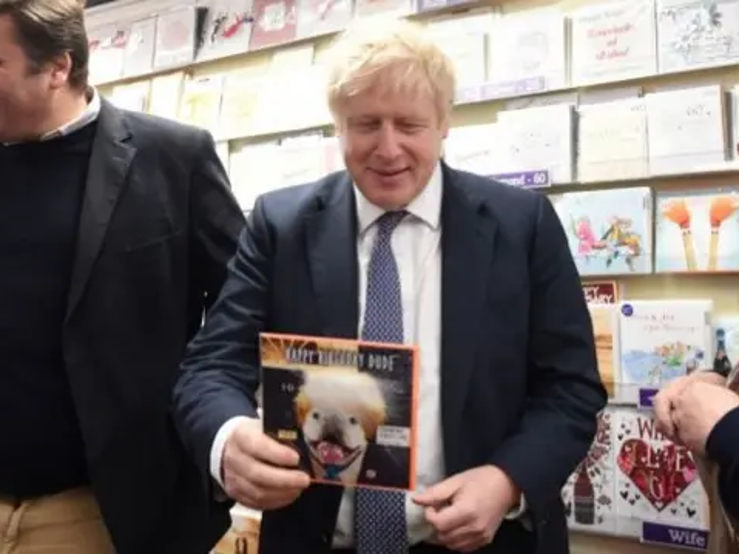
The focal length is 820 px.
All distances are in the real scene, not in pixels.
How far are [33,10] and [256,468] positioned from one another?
1090 mm

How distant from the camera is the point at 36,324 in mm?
1586

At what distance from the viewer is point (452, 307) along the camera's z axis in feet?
4.07

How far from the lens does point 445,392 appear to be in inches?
47.7

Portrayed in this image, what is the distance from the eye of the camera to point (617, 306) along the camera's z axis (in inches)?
86.6

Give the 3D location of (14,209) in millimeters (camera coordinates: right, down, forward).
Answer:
(-697, -134, 1652)

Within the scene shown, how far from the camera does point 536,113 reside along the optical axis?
2323mm

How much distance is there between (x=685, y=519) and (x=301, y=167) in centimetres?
160

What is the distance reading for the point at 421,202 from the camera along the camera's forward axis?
1325mm

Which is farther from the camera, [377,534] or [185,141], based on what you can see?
[185,141]

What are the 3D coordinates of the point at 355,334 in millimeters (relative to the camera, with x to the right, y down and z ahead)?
(-21, 87, 1257)

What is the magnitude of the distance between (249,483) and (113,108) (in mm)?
959

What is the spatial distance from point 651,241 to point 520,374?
103cm

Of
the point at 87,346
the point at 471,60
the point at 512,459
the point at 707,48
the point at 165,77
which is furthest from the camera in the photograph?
the point at 165,77

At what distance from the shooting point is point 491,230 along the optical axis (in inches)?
51.1

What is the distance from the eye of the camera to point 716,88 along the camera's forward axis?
205 centimetres

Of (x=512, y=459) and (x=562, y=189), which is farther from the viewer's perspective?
(x=562, y=189)

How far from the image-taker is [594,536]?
225 centimetres

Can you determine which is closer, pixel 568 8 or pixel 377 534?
pixel 377 534

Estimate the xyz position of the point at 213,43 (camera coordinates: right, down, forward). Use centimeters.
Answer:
(-57, -86, 305)

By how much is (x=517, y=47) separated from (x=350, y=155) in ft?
4.07

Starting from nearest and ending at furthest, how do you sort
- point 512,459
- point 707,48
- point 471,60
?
point 512,459 < point 707,48 < point 471,60

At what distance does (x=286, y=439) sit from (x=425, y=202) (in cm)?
44
